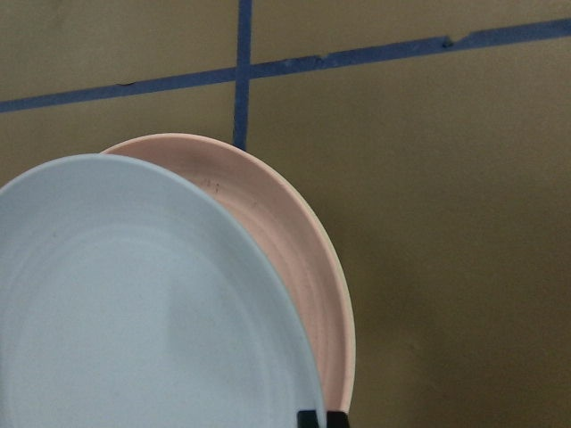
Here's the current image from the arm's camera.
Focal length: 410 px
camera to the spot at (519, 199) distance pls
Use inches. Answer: roughly 8.2 in
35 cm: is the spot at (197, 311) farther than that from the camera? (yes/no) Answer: no
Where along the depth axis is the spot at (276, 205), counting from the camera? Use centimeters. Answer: roughly 22.3 cm
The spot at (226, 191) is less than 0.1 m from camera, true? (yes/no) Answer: no
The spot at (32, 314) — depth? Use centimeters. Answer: roughly 21.9 cm
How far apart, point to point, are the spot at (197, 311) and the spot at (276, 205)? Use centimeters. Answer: roughly 6.9 cm
